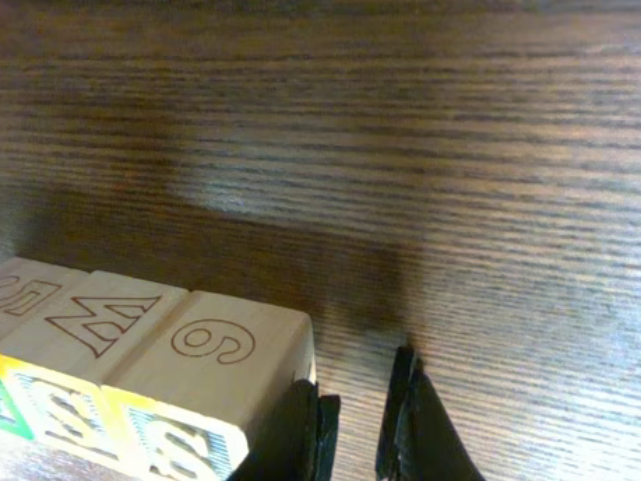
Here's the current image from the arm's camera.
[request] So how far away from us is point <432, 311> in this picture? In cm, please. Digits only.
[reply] 8.8
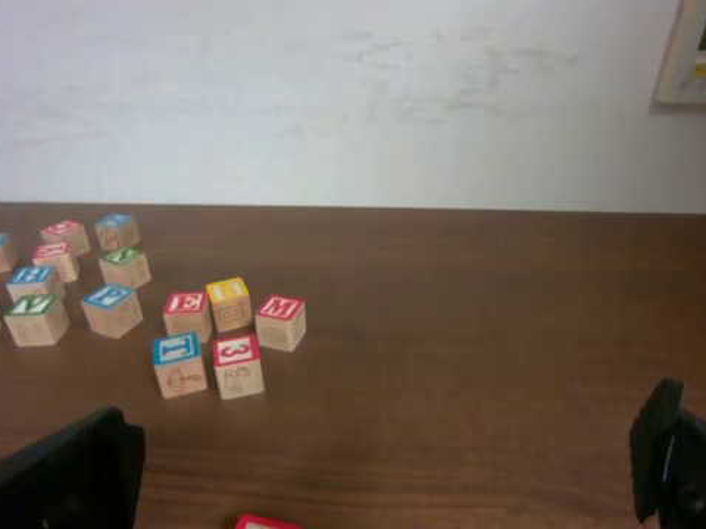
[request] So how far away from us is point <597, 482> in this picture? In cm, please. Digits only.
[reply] 27.5
